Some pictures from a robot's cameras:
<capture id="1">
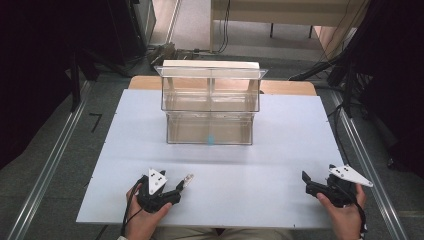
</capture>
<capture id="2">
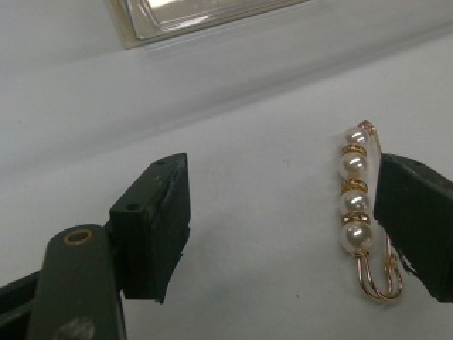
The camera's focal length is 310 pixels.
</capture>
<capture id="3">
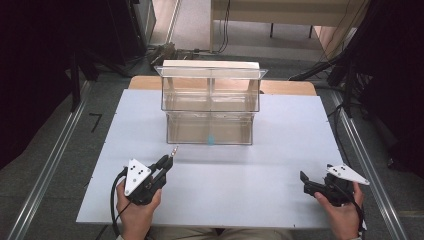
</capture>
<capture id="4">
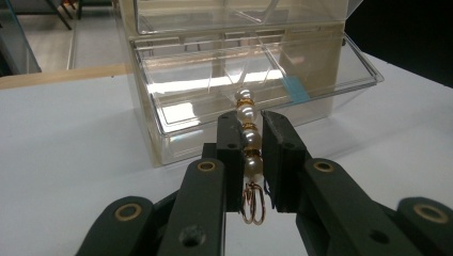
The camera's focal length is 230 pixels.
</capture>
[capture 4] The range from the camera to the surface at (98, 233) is 52 millimetres.
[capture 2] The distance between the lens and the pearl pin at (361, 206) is 112 millimetres.
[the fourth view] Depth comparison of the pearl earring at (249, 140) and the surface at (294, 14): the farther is the surface at (294, 14).
